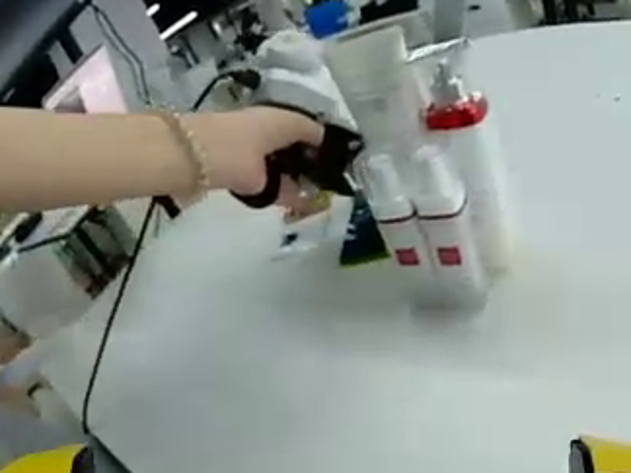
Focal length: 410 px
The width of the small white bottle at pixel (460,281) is 32 mm.
